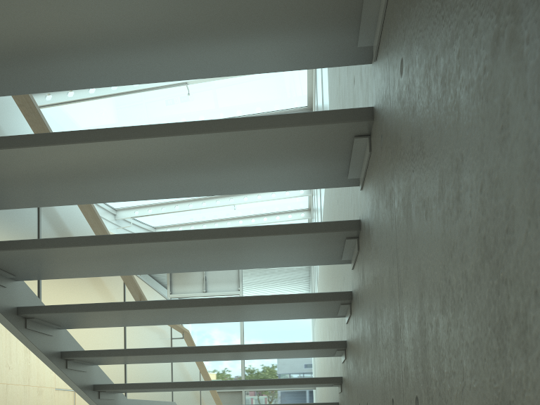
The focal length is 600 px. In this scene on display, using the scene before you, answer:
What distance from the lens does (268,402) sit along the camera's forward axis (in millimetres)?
15066

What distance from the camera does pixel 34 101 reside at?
2.85m

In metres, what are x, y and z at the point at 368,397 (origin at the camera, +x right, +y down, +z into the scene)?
(0.34, 0.64, 1.92)

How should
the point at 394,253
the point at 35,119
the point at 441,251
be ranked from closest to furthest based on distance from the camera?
the point at 441,251, the point at 394,253, the point at 35,119

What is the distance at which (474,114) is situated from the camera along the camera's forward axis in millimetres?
758

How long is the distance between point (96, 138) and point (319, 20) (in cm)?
68

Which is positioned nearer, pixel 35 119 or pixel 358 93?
pixel 358 93

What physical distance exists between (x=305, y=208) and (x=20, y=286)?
12287 millimetres

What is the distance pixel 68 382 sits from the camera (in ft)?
10.4

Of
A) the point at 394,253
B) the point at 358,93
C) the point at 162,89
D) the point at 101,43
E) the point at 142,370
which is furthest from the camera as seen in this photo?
the point at 162,89

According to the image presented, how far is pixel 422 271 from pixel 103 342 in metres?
3.16

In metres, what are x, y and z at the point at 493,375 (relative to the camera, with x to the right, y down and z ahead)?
(0.24, 0.18, 0.64)

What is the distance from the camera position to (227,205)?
1330 centimetres

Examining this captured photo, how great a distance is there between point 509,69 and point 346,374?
2541 mm

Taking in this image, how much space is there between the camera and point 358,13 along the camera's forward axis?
5.29 ft

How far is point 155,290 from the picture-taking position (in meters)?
5.31

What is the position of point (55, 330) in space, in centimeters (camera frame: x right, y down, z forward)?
(-112, 65, 304)

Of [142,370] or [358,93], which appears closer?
[358,93]

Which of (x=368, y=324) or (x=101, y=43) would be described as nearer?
(x=101, y=43)

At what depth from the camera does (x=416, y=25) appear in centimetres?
114

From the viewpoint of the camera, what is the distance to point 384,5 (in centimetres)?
151

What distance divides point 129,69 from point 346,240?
0.96 m

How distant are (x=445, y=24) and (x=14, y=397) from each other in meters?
9.23
